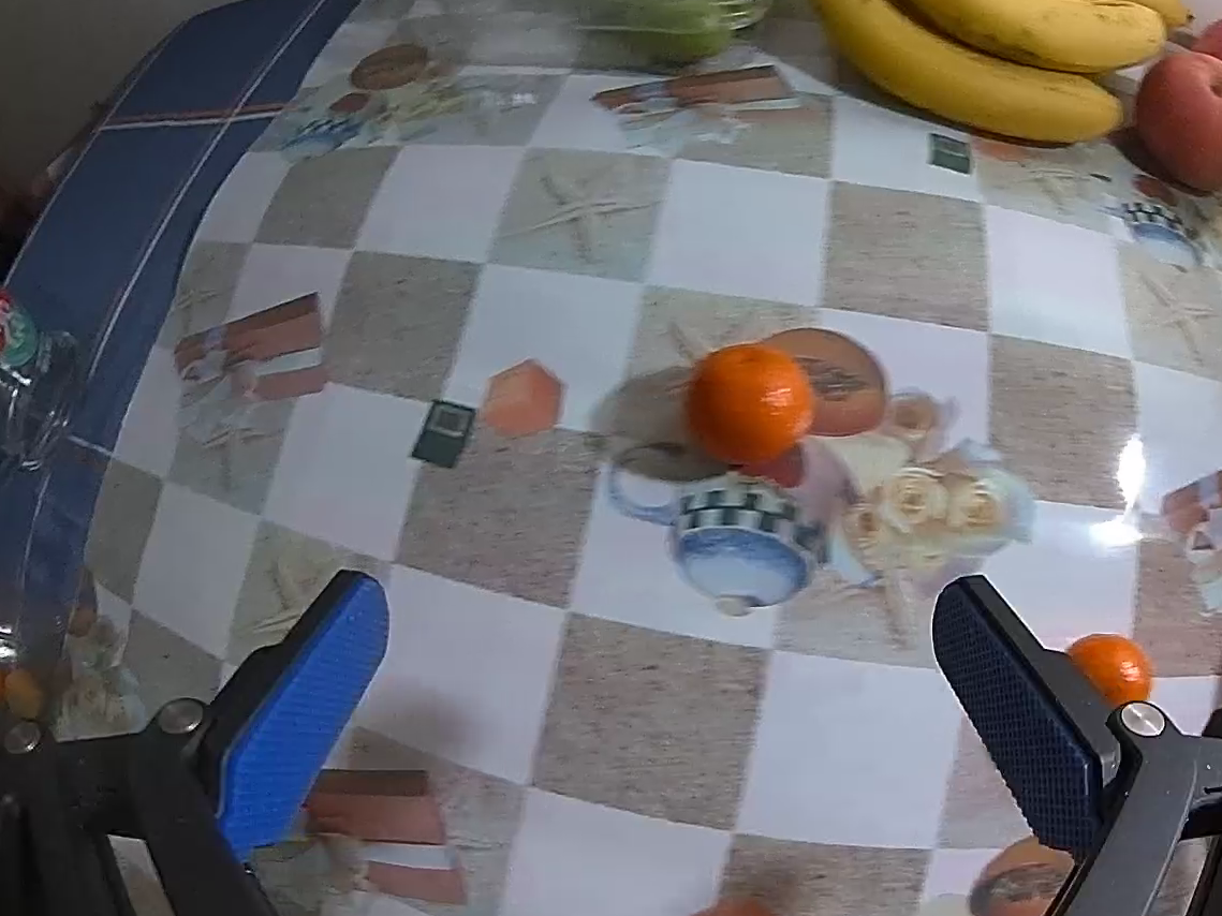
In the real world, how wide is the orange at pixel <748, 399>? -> About 0.040 m
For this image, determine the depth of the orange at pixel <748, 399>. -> About 0.195 m
